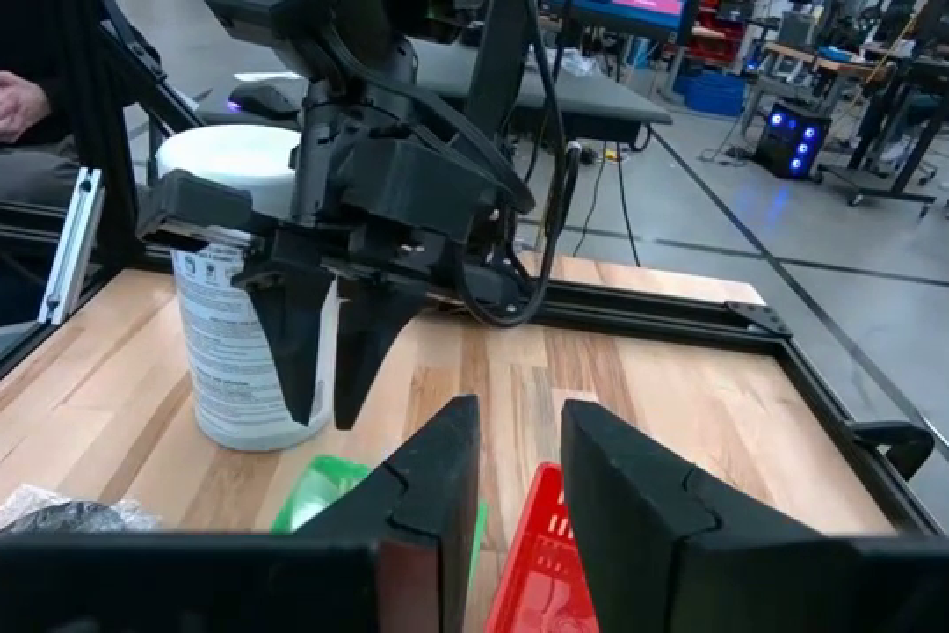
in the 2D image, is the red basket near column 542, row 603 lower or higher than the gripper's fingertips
Lower
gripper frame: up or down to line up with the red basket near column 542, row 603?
Down
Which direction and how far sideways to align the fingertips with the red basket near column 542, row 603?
Right by 3.7 centimeters
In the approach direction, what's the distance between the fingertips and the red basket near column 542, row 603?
17.7 centimeters
